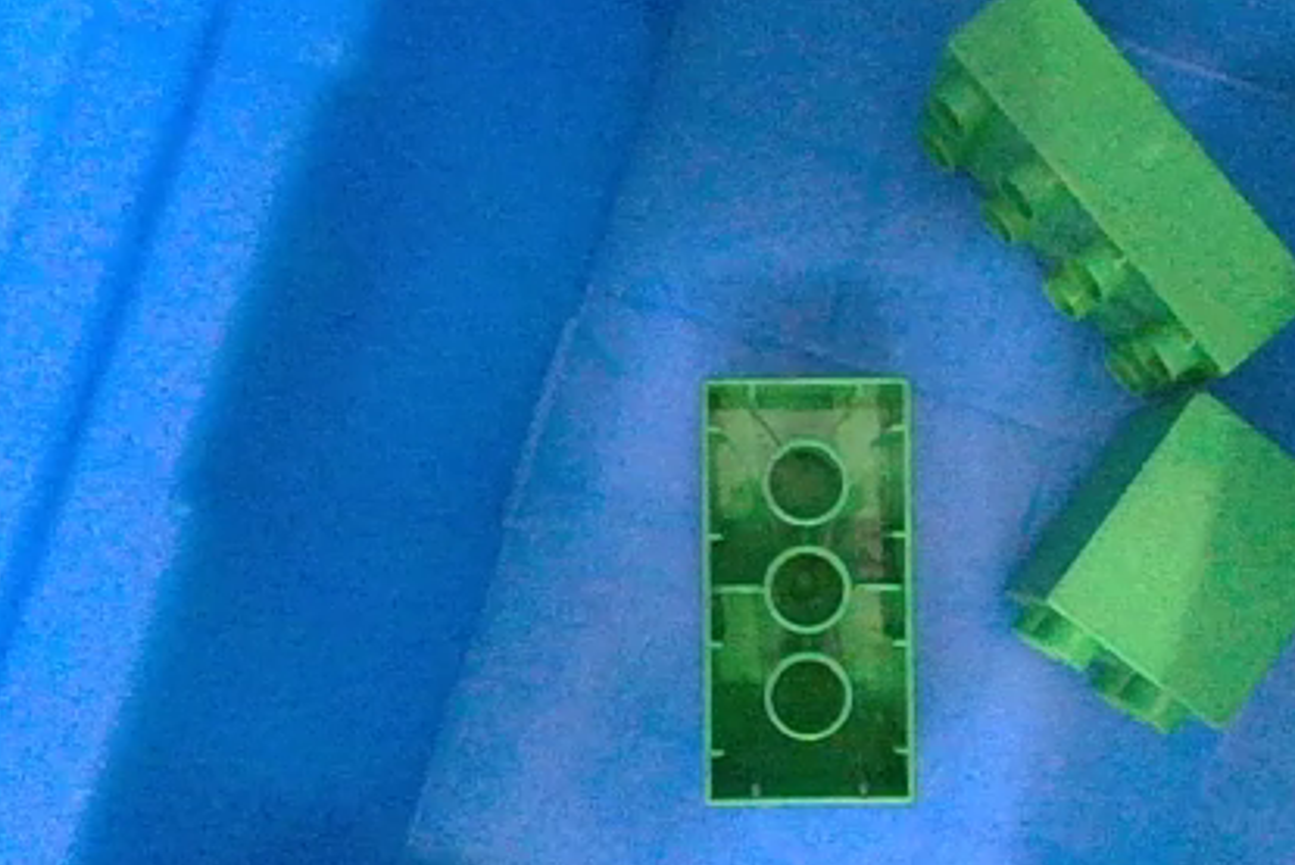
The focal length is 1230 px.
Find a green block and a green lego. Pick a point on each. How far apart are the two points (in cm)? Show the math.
Green block: at (803, 454), depth ≈ 18.7 cm
Green lego: at (1199, 544), depth ≈ 17.4 cm
Difference in the image plane ≈ 5.8 cm
Depth difference = 18.7 - 17.4 = 1.3 cm
Straight-line distance = sqrt(difference in the image plane^2 + depth difference^2) = sqrt(5.8^2 + 1.3^2) = 5.9 cm
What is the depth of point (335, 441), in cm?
12.2
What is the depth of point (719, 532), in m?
0.19
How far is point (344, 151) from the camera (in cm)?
10.4
